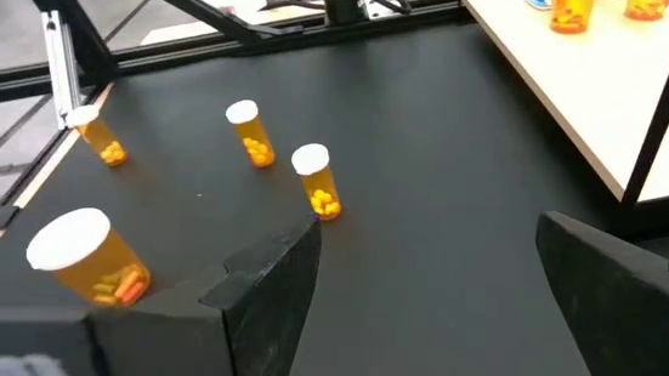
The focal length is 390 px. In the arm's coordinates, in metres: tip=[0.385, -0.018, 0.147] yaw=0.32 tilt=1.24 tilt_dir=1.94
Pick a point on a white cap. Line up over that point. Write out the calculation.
White cap: pixel (71, 237)
Where the gripper would land: below the picture
Gap right in the picture ~ -0.233 m
Gap up in the picture ~ 0.088 m
Picture right, in the arm's axes = (cos(yaw), sin(yaw)) = (cos(0.32), sin(0.32)) = (0.949, 0.315)
Picture up, in the arm's axes = (-sin(yaw), cos(yaw)) = (-0.315, 0.949)
Move = gap right * picture right + gap up * picture up = -0.233 * (0.949, 0.315) + 0.088 * (-0.315, 0.949) = (-0.249, 0.010) m
Goal = tip + move = (0.385, -0.018) + (-0.249, 0.010) = (0.136, -0.008) m
Distance to move = sqrt((-0.249)**2 + 0.010**2) = 0.249 m
Lined up before the move (within 0.02 m)? 0.249 >= 0.02, so no
